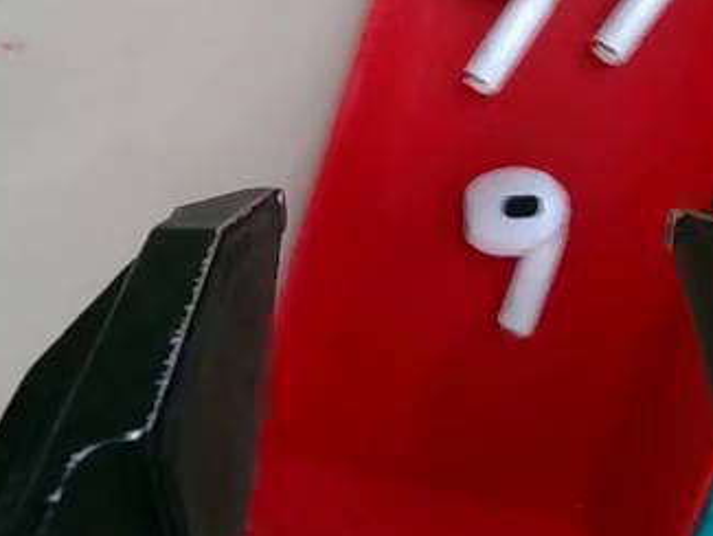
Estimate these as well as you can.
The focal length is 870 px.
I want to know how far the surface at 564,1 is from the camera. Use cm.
about 15.1 centimeters
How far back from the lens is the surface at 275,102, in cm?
about 15.5 centimeters
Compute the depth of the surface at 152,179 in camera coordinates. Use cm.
about 15.8 centimeters
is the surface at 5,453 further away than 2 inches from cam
yep
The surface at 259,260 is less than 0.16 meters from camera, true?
yep
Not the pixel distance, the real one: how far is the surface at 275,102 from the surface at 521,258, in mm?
about 53 millimeters
